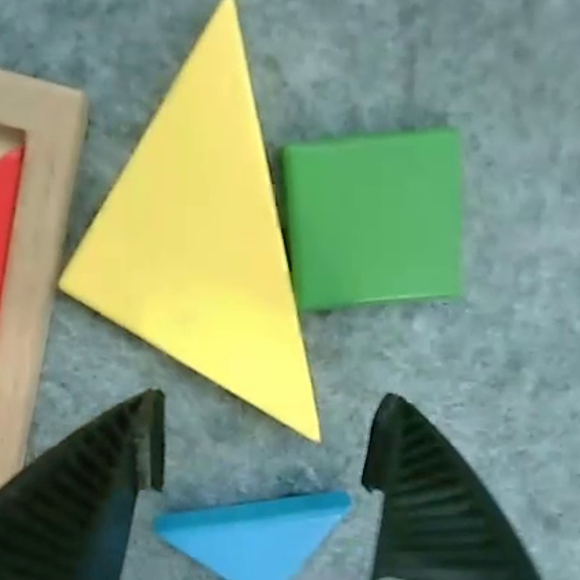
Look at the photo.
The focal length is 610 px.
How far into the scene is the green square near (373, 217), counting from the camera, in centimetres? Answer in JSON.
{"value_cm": 12.7}
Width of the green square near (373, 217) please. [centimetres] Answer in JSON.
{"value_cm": 3.6}
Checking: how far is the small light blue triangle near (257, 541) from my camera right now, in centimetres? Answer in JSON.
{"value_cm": 14.7}
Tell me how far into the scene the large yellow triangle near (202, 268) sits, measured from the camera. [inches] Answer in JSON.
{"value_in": 5.1}
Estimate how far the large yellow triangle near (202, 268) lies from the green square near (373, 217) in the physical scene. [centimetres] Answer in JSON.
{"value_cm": 3.7}
